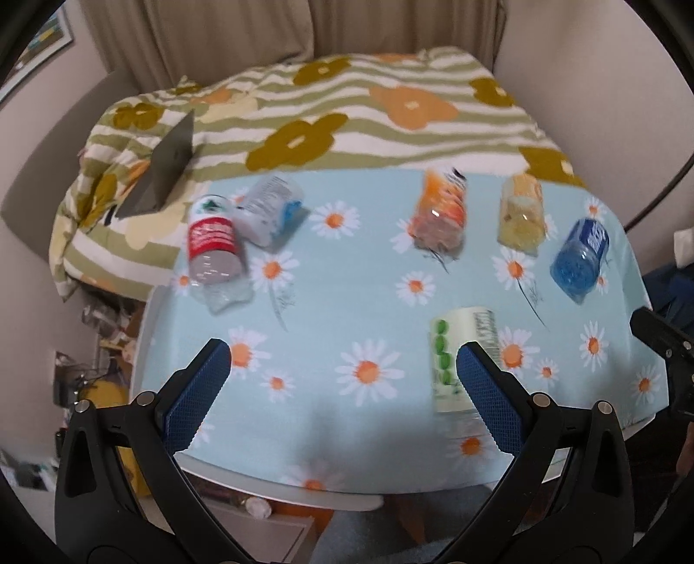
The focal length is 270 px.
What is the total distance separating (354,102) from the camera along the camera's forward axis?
0.703 meters

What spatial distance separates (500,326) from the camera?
0.796ft

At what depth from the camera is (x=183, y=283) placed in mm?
297

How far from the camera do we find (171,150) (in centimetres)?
60.4

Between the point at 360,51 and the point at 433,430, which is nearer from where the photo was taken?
the point at 433,430

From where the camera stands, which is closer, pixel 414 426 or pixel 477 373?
pixel 477 373

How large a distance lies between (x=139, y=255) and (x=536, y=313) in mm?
894

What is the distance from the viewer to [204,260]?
0.247 m

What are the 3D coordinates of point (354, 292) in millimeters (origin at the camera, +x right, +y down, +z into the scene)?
(9, 28, 277)

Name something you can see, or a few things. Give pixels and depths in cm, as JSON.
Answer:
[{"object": "striped flower blanket", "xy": [347, 113], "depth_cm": 68.1}, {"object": "daisy-print table cloth", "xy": [347, 277], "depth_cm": 28.6}, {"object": "grey laptop", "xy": [167, 169], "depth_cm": 61.6}]

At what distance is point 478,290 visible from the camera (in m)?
0.264

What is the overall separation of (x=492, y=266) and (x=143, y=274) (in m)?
0.842

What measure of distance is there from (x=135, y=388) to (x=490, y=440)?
37.3 cm

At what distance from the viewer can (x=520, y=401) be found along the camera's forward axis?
2.51 inches

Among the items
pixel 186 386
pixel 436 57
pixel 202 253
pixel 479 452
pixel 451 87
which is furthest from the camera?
pixel 436 57

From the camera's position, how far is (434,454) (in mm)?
191

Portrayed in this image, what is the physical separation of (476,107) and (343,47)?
82.5cm

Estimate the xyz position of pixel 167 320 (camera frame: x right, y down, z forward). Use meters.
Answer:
(-0.214, 0.066, 0.266)
